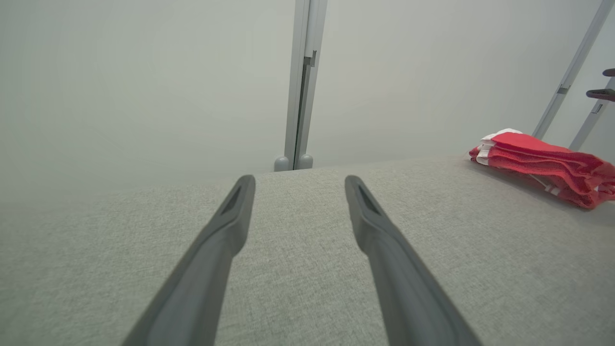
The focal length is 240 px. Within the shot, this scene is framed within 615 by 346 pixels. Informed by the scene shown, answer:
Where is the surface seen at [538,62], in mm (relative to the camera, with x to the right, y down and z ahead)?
(837, -366, 807)

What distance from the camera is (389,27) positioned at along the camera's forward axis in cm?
56.8

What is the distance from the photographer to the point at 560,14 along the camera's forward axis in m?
0.731

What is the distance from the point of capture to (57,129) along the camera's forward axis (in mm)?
437

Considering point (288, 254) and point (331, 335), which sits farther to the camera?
point (288, 254)

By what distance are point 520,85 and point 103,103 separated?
1.252 m

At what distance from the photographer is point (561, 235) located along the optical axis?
242 millimetres

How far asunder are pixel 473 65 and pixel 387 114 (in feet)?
1.043

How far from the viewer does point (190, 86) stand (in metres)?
0.483

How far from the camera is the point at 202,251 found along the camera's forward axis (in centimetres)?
6.8

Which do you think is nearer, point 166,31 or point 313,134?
point 166,31

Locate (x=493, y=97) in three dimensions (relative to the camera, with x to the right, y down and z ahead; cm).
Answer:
(65.8, -23.6, 81.1)

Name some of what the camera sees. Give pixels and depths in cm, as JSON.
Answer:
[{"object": "garment", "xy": [542, 158], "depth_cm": 31.5}]

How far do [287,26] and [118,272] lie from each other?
0.501 meters

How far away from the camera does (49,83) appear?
400 mm

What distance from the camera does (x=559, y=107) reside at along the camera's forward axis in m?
0.910

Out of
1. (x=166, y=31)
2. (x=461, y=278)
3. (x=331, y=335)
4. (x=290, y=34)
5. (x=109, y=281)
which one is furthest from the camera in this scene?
(x=290, y=34)

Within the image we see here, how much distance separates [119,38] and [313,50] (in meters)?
0.374
